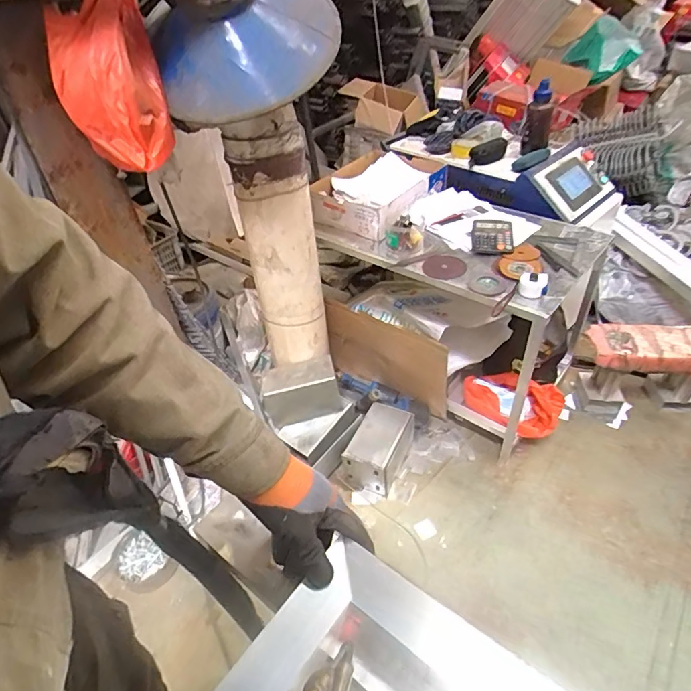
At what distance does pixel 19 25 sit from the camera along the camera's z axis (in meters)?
0.874

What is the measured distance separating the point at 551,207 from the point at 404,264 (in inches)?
19.94

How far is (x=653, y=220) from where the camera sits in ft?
5.901

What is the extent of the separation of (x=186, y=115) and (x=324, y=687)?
1.061m

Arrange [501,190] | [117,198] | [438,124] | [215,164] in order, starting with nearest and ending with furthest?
[117,198], [501,190], [438,124], [215,164]

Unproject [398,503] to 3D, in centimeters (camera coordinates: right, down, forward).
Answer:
(16.0, 47.5, 142.2)

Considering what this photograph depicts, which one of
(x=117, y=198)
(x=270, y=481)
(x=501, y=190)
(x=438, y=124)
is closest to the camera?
(x=270, y=481)

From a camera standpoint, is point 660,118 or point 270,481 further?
point 660,118

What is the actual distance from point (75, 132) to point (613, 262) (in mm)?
1755

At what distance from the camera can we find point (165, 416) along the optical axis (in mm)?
386

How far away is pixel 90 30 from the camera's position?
869 millimetres

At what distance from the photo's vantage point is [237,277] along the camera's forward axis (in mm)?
2113

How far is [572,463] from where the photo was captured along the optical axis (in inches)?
58.01

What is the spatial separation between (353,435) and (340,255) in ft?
2.875

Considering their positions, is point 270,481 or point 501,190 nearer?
point 270,481

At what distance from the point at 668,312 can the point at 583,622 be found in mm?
1122

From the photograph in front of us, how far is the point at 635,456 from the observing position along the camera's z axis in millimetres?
1471

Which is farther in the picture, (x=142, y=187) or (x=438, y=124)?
(x=142, y=187)

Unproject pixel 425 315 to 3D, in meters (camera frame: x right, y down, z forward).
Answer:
(0.257, -0.098, 1.518)

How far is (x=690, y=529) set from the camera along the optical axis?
1297mm

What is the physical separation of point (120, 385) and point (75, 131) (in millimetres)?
948

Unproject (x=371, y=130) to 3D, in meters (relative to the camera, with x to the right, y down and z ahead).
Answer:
(0.143, -1.158, 2.549)

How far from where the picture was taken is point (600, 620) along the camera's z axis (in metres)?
1.134
